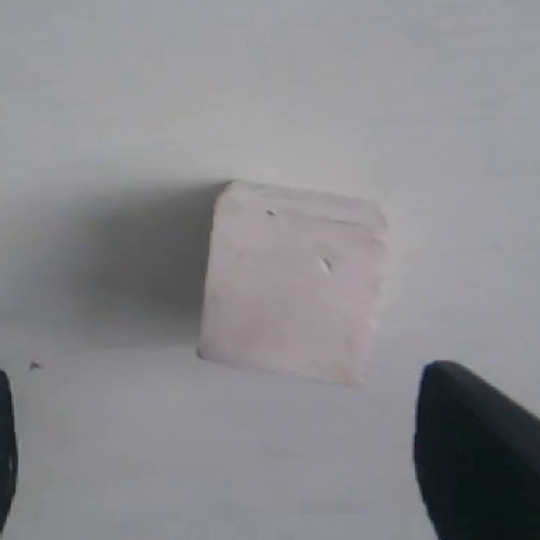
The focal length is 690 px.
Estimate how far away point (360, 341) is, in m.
0.159
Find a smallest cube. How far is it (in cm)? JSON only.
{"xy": [296, 255], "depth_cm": 15.8}
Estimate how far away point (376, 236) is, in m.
0.156
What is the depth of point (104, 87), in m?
0.200
